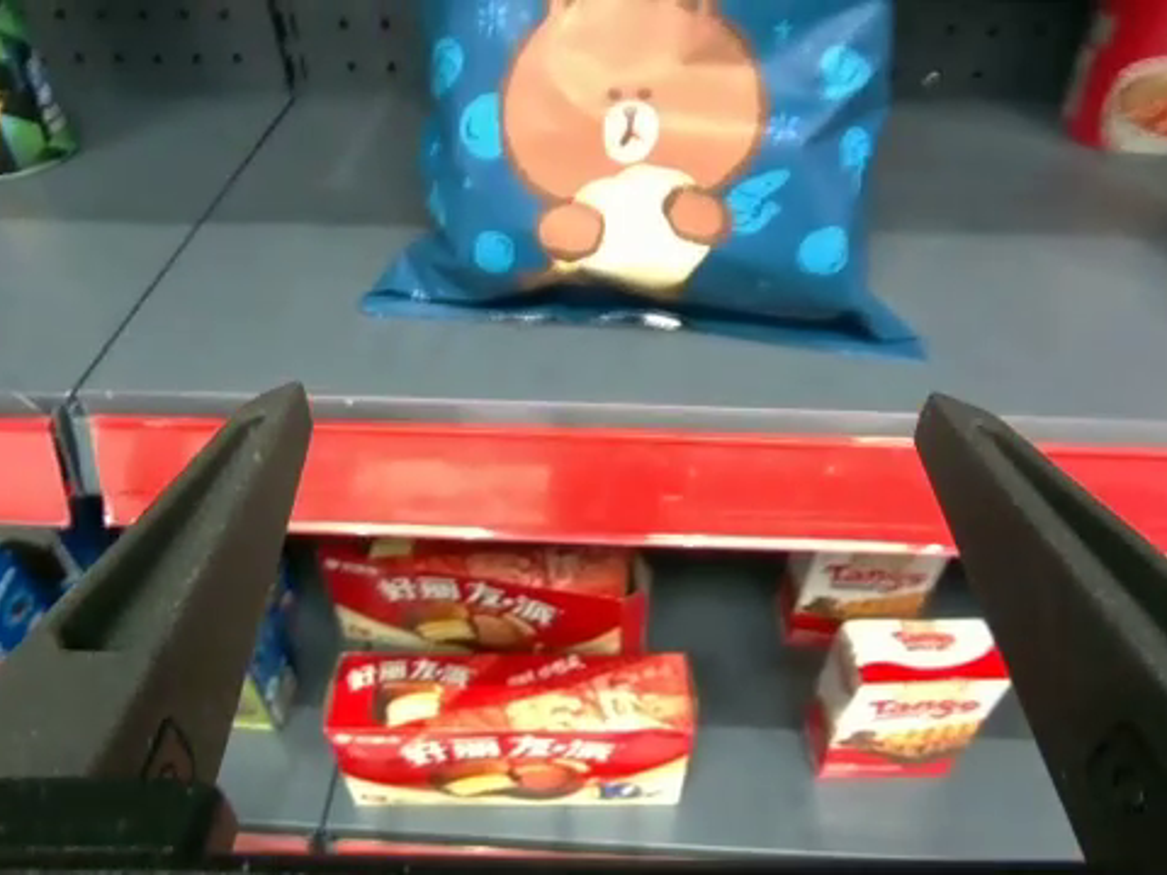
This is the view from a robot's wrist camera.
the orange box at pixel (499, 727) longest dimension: 9.4 inches.
